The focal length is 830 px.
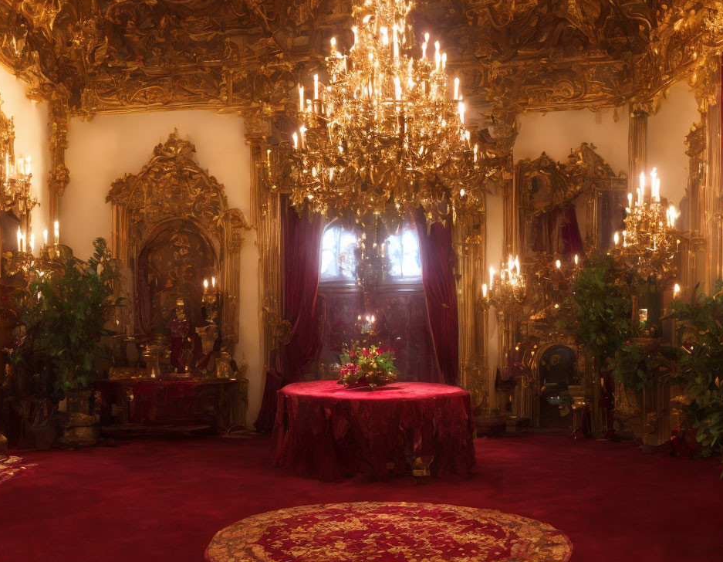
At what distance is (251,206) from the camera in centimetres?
1161

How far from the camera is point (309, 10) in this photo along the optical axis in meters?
11.1

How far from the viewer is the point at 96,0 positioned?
10924 millimetres

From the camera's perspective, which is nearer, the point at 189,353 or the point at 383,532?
the point at 383,532

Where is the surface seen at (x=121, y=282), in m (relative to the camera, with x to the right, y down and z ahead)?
(-3.35, 0.02, 11.54)

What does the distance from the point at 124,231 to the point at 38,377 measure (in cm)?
254

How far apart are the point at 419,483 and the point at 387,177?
3.00 metres

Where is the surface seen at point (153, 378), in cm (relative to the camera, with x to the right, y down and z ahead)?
(-275, 129, 1100)

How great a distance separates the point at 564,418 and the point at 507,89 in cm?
451

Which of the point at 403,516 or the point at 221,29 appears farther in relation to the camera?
the point at 221,29

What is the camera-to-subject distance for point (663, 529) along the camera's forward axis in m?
6.01

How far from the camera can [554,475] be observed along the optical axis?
8050mm

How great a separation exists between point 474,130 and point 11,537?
25.5 ft

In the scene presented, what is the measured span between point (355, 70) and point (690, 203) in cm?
486

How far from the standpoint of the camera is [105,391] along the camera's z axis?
1092 centimetres

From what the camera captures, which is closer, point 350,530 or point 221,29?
point 350,530

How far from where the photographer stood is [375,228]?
11481 mm

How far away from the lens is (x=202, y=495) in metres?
7.24

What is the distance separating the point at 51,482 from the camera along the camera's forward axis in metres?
7.75

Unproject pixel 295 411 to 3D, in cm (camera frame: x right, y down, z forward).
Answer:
(-67, 131, 839)

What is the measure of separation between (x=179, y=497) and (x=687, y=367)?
4521mm
